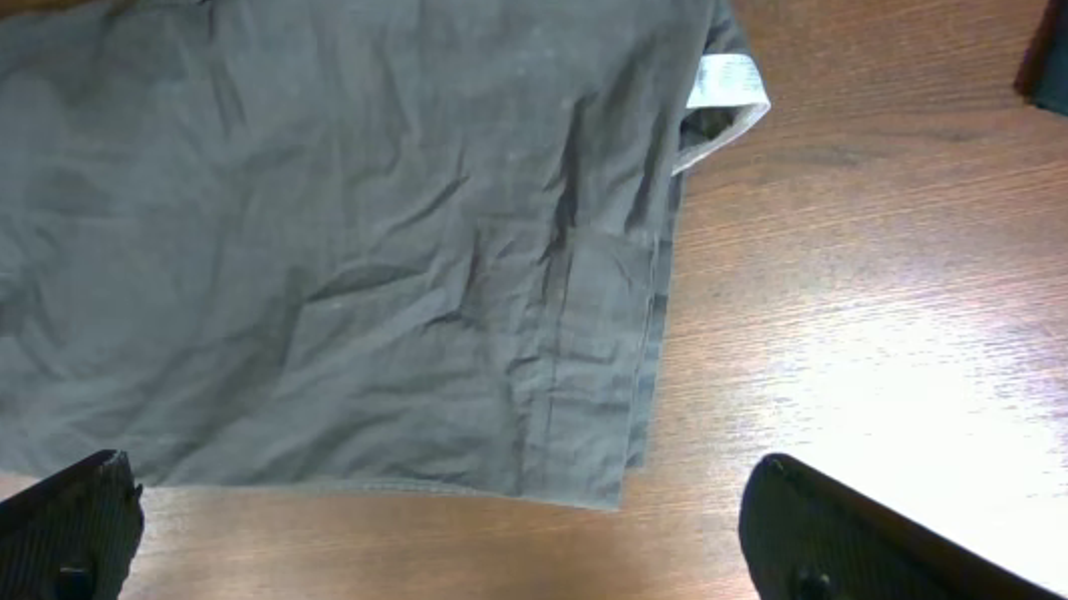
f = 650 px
So how far away from us is the white label near (729, 81) in this picture (centimeters)? Answer: approx. 31.4 centimetres
Would the white label near (729, 81) make it through a 6 centimetres-wide passage? Yes or no? Answer: yes
